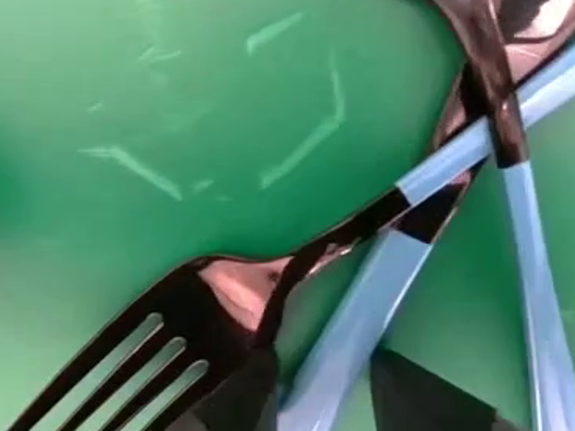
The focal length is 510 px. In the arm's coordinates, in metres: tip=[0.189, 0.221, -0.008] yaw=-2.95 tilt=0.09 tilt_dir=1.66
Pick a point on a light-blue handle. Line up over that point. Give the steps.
Light-blue handle: at (342, 345)
Going straight down, the gripper lands at: (328, 362)
Error right in the picture ~ 0.001 m
Error up in the picture ~ 0.012 m
Picture right, in the arm's axes = (cos(yaw), sin(yaw)) = (cos(-2.95), sin(-2.95)) = (-0.982, -0.190)
Picture up, in the arm's axes = (-sin(yaw), cos(yaw)) = (0.190, -0.982)
Move = error right * picture right + error up * picture up = 0.001 * (-0.982, -0.190) + 0.012 * (0.190, -0.982) = (0.001, -0.012) m
New position = tip + move = (0.189, 0.221) + (0.001, -0.012) = (0.190, 0.209) m
Distance to move = sqrt(0.001**2 + (-0.012)**2) = 0.012 m
Lined up already (within 0.02 m)? 0.012 < 0.02, so yes
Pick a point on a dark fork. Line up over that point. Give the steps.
Dark fork: at (186, 319)
Going straight down, the gripper lands at: (328, 362)
Error right in the picture ~ -0.027 m
Error up in the picture ~ 0.017 m
Picture right, in the arm's axes = (cos(yaw), sin(yaw)) = (cos(-2.95), sin(-2.95)) = (-0.982, -0.190)
Picture up, in the arm's axes = (-sin(yaw), cos(yaw)) = (0.190, -0.982)
Move = error right * picture right + error up * picture up = -0.027 * (-0.982, -0.190) + 0.017 * (0.190, -0.982) = (0.030, -0.012) m
New position = tip + move = (0.189, 0.221) + (0.030, -0.012) = (0.219, 0.209) m
Distance to move = sqrt(0.030**2 + (-0.012)**2) = 0.032 m
Lined up already (within 0.02 m)? 0.032 >= 0.02, so no
